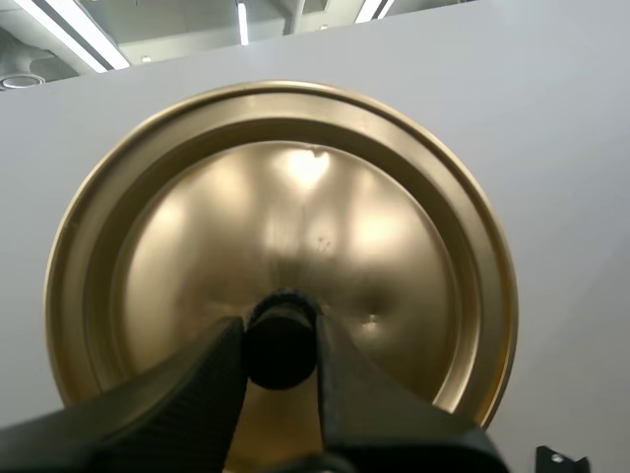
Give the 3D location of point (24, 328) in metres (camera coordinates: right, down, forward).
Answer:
(-0.314, 0.098, 0.399)

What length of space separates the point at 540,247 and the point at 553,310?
0.085 m

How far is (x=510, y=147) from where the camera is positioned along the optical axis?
1.502ft

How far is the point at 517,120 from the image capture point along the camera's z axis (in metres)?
0.456

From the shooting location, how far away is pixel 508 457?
0.492m

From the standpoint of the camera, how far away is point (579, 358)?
497mm

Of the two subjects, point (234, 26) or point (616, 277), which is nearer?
point (616, 277)

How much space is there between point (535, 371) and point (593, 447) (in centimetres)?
14.2

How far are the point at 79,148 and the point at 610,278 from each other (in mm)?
655

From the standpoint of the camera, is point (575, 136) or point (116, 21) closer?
point (575, 136)

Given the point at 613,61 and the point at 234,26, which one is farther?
the point at 234,26

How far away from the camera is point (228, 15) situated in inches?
123.05

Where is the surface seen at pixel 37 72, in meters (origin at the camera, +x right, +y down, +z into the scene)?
(-2.457, -1.411, 3.279)

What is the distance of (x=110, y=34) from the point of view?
3.027m

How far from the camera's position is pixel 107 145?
1.302ft

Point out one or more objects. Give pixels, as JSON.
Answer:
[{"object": "gold lid", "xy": [403, 237]}]

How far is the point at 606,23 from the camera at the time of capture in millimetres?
463

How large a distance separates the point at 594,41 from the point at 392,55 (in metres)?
0.258
